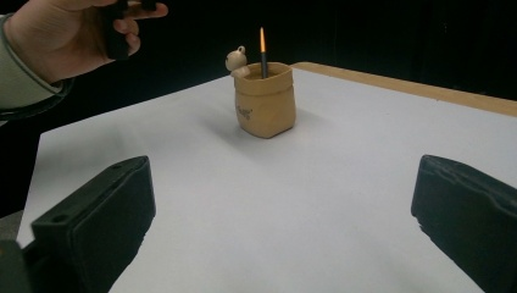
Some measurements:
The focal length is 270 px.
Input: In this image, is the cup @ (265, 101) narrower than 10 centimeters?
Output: yes
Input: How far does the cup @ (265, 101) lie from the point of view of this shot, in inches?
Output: Depth: 12.4 inches.
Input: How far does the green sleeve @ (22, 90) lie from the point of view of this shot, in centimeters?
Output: About 28.0 centimeters from the camera.
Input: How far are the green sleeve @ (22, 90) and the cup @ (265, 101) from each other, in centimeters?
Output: 26.1 centimeters or so.
